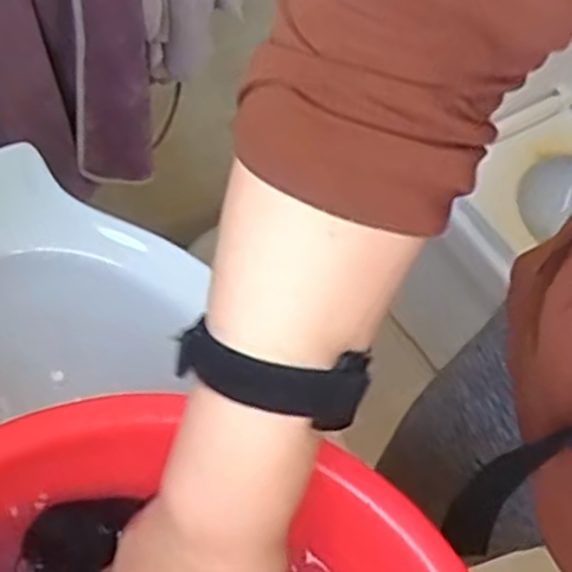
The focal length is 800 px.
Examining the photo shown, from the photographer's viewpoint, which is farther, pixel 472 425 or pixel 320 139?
pixel 472 425

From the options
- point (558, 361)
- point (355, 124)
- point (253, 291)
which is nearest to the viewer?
point (355, 124)

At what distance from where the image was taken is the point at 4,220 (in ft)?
1.94

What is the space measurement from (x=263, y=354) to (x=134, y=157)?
68.8 cm

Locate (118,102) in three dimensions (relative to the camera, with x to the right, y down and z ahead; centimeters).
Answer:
(-18.3, -20.2, 86.2)

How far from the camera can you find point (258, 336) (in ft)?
1.02

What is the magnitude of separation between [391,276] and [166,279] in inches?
12.19

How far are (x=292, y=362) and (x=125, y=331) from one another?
30.6 cm

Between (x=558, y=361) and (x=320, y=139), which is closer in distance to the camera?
(x=320, y=139)

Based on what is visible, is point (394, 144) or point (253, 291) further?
point (253, 291)

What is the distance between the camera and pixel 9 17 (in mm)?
745

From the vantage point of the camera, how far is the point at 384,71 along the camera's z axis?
26.1 cm

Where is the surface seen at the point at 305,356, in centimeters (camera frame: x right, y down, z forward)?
(0.7, 2.8, 31.4)

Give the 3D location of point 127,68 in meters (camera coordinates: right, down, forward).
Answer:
(-0.172, -0.235, 0.851)

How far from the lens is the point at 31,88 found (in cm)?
82.6

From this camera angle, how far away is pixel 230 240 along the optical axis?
0.31 meters

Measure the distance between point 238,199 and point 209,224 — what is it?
1062 mm

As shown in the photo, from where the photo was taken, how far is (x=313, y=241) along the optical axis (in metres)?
0.29

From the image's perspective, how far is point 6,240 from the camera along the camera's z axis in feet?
1.94

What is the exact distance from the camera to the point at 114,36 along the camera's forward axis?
0.80m

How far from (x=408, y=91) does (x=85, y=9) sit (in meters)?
0.58

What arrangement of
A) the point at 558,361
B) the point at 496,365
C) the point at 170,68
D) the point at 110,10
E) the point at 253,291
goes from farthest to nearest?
the point at 170,68 > the point at 110,10 > the point at 496,365 > the point at 558,361 > the point at 253,291

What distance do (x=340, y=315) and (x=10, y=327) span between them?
353 millimetres
